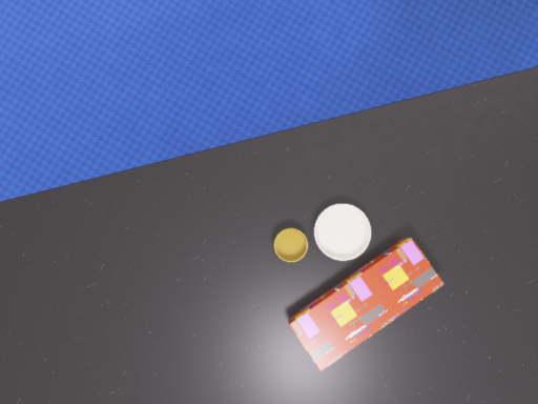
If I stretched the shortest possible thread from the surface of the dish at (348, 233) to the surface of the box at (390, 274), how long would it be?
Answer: Roughly 2.1 centimetres.
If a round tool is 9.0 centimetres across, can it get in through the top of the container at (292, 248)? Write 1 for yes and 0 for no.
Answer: 0
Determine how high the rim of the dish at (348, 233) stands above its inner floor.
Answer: Roughly 1.6 centimetres.
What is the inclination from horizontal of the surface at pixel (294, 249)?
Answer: Roughly 0 deg.
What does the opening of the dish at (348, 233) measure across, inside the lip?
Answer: Roughly 8.5 centimetres.
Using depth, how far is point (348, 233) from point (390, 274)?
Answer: Roughly 9.3 centimetres.
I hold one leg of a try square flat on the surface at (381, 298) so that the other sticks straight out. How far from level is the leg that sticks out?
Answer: Roughly 90 deg.
